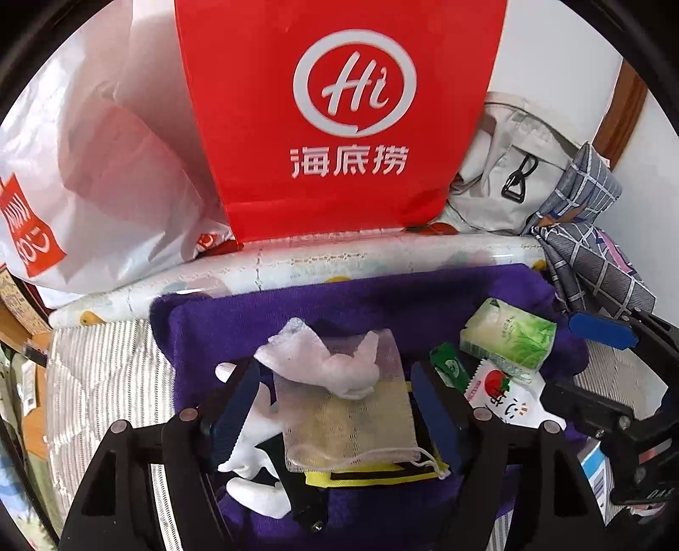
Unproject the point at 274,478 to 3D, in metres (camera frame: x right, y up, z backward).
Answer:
(-0.039, -0.117, -0.132)

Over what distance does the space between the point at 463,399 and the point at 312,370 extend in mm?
96

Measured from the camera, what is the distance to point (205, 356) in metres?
0.174

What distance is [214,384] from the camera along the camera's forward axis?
0.173m

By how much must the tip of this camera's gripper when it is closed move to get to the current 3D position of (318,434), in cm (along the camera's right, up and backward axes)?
(-0.9, -4.3, 0.1)

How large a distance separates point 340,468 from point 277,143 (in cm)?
21.6

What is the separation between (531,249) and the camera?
23.8 centimetres

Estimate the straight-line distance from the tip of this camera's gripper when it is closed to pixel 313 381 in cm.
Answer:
3.1

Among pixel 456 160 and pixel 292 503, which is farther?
pixel 456 160

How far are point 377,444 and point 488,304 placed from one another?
0.514ft

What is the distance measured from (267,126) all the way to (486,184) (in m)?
0.242

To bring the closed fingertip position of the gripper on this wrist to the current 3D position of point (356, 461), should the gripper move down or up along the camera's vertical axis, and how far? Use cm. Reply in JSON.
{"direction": "down", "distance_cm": 5.7}

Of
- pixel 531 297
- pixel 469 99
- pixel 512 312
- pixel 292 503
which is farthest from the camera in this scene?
pixel 531 297

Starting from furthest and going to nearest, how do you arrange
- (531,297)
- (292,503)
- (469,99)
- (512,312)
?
(531,297) > (512,312) > (469,99) > (292,503)

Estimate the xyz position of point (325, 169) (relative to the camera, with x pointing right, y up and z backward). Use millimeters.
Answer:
(-8, 101, -193)

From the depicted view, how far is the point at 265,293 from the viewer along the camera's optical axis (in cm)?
18.9

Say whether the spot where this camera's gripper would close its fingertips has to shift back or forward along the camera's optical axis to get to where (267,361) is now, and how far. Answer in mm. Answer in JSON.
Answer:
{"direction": "forward", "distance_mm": 35}

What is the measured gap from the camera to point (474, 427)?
6.6 centimetres

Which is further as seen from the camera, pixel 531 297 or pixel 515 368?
pixel 531 297

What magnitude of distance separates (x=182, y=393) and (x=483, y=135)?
0.364m

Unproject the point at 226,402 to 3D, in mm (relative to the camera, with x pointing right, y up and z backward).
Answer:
(-37, -37, -79)

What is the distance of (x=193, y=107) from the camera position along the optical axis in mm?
125

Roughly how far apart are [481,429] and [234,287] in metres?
0.182

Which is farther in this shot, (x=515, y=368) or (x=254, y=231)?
(x=254, y=231)

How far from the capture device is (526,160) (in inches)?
8.16

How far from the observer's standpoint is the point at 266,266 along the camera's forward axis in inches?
7.78

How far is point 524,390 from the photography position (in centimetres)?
15.7
